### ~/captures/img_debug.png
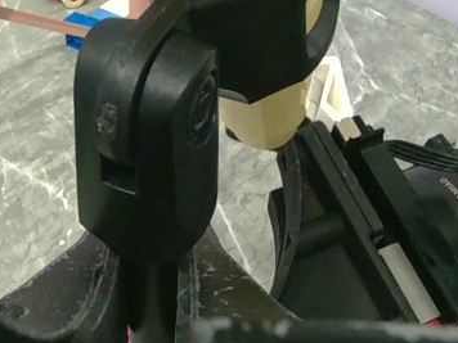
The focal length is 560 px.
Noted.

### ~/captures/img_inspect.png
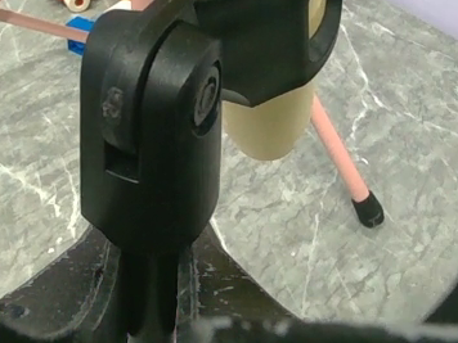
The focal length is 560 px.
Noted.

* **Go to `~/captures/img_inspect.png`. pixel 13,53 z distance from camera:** 549 mm.
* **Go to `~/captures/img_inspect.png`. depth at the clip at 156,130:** 81 mm.
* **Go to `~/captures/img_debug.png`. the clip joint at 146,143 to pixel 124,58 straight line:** 13 mm.
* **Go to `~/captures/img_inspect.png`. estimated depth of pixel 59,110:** 499 mm.
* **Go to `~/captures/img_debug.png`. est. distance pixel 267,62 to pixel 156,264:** 50 mm.
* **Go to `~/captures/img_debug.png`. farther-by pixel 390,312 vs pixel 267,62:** 72 mm.
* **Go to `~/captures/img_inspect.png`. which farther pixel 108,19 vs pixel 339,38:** Pixel 339,38.
